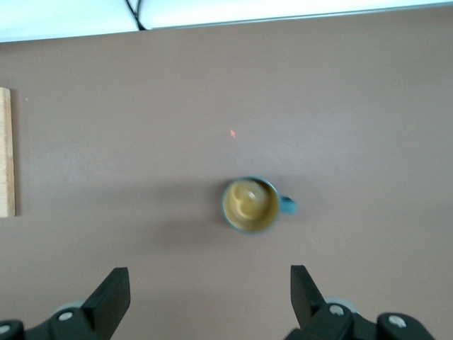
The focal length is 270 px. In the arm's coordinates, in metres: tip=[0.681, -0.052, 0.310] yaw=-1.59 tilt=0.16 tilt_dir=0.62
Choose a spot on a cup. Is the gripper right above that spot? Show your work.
Cup: pixel (252, 202)
Going straight down, the gripper lands at: (237, 208)
Gap right in the picture ≈ 0.025 m
Gap up in the picture ≈ 0.010 m
Picture right, in the arm's axes = (cos(yaw), sin(yaw)) = (cos(-1.59), sin(-1.59)) = (-0.019, -1.000)
Picture up, in the arm's axes = (-sin(yaw), cos(yaw)) = (1.000, -0.019)
Move = gap right × picture right + gap up × picture up = 0.025 × (-0.019, -1.000) + 0.010 × (1.000, -0.019) = (0.010, -0.025) m
New position = tip + move = (0.681, -0.052) + (0.010, -0.025) = (0.691, -0.077) m
Distance to move = √(0.010² + (-0.025)²) = 0.027 m
Lined up (within 0.02 m)? 0.027 ≥ 0.02, so no
